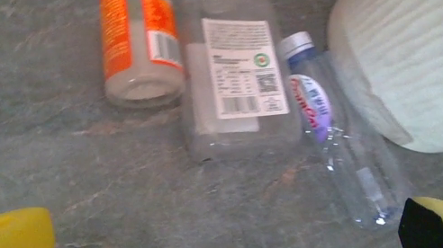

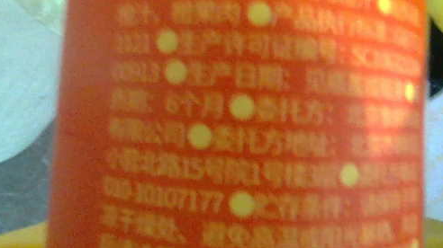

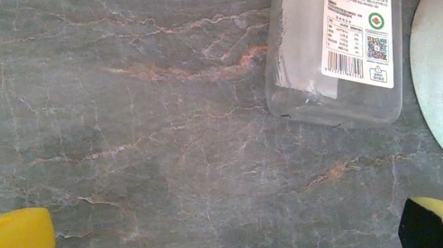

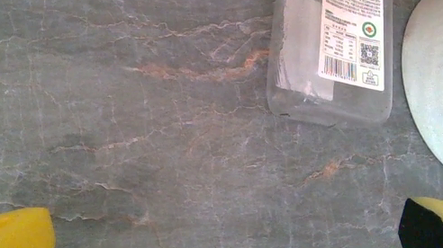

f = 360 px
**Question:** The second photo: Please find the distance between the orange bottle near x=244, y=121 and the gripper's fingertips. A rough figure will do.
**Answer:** 0.06 meters.

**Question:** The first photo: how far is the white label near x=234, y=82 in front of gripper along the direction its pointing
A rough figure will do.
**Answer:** 0.18 meters.

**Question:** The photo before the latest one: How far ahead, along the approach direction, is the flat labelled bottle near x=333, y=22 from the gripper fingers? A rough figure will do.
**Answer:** 0.16 meters.

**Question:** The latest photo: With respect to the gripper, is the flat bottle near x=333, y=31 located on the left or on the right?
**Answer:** Right.

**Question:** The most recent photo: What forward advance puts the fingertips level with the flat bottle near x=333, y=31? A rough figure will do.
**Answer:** 0.18 meters.

